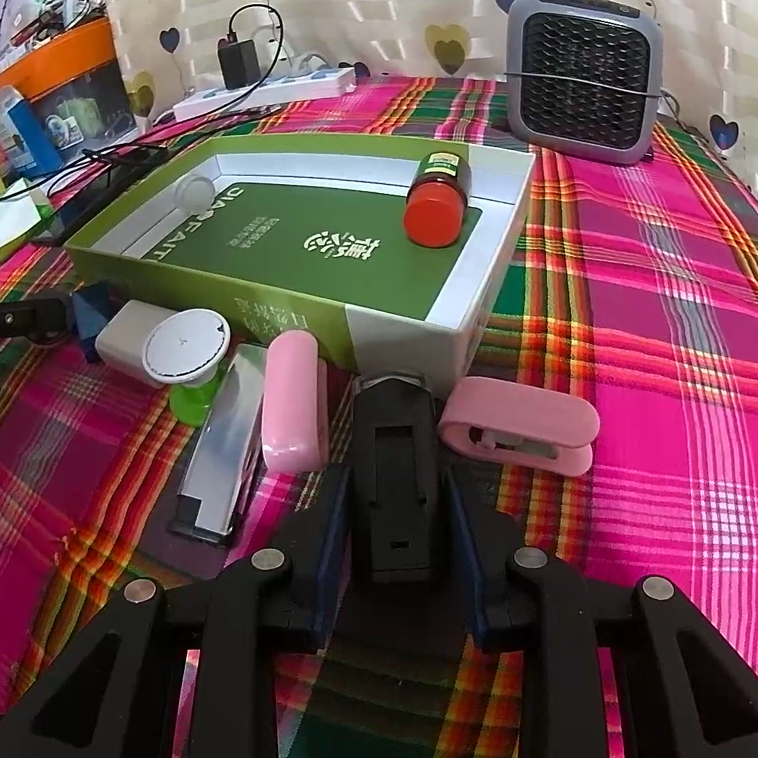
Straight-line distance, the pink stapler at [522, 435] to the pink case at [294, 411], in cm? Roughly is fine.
7 centimeters
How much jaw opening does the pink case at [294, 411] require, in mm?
20 millimeters
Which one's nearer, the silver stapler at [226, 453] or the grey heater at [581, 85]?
The silver stapler
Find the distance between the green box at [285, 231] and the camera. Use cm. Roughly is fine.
23 centimeters
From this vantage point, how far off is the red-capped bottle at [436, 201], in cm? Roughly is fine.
18 centimeters
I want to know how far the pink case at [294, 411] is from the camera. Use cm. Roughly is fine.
13 centimeters
